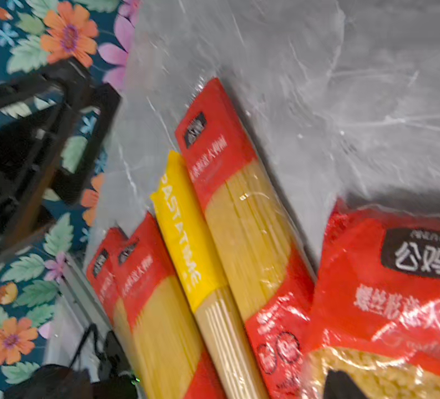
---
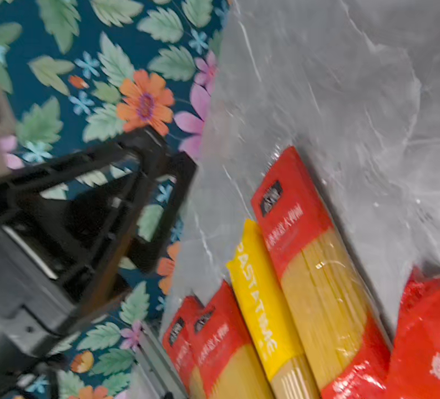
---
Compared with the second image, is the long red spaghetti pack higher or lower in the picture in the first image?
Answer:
higher
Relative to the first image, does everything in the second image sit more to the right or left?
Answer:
right
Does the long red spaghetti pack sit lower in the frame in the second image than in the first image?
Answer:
yes
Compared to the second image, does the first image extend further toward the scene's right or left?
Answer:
right
